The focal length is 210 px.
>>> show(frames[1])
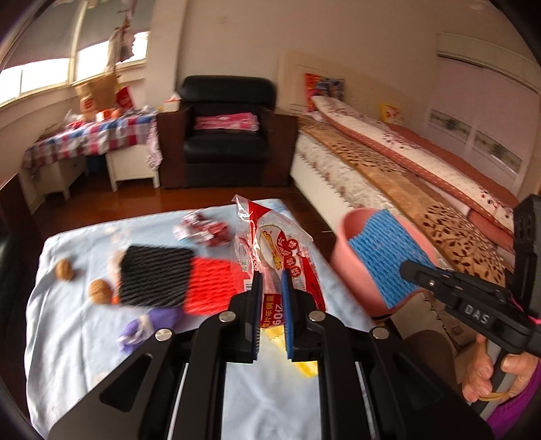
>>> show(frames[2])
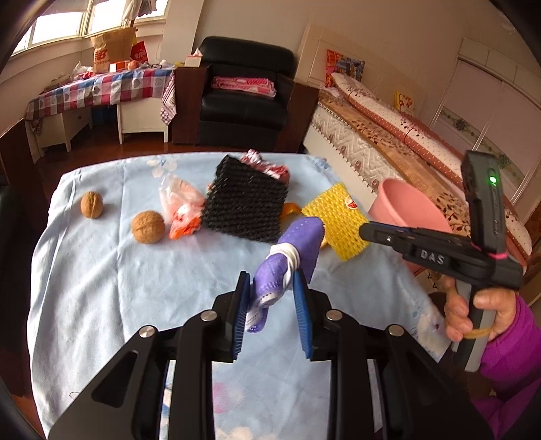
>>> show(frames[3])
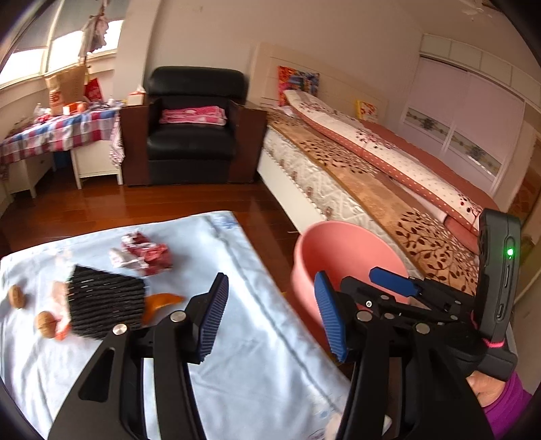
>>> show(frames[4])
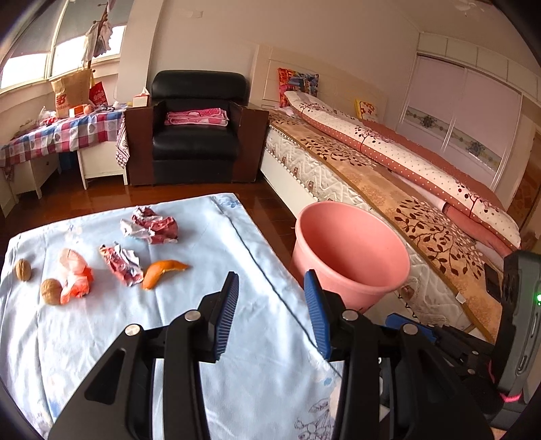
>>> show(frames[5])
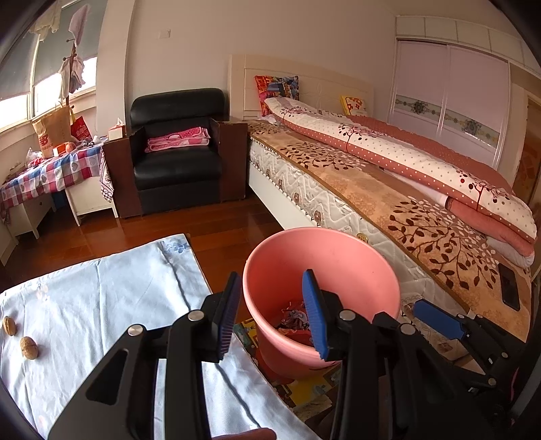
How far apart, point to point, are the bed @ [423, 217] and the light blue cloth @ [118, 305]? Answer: About 0.687 metres.
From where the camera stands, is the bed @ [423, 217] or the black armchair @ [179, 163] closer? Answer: The bed.
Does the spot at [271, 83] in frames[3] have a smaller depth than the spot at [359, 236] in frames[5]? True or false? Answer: False.
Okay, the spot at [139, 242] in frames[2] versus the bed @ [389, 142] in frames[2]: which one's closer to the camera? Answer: The spot at [139, 242] in frames[2].
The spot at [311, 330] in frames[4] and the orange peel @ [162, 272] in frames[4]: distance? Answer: About 0.193 metres.
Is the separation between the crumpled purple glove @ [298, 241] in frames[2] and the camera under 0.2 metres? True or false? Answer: True.
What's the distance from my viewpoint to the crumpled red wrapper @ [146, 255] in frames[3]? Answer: About 0.240 metres.
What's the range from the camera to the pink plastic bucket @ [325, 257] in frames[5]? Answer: About 0.375 metres.
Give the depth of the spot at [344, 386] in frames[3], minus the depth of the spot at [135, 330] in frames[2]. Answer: 0.043 metres.
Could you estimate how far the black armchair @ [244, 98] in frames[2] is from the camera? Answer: About 1.145 metres.
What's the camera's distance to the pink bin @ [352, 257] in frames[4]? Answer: About 0.466 metres.
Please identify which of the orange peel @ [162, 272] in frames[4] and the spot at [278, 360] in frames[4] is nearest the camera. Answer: The spot at [278, 360] in frames[4].
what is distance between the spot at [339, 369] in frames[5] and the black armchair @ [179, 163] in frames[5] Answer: About 1.256 metres.
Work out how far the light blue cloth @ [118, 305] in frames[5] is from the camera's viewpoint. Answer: About 0.224 metres.
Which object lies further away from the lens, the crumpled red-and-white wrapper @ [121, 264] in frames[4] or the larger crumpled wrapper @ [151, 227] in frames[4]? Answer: The larger crumpled wrapper.
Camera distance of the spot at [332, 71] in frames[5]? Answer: About 1.683 metres.
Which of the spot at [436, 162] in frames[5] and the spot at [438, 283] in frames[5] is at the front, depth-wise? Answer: The spot at [438, 283] in frames[5].
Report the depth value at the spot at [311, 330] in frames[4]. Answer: About 0.220 metres.
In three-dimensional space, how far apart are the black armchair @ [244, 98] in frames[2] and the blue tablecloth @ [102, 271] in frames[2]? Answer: About 1.294 metres.
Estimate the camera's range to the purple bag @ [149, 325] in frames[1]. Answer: About 0.174 metres.
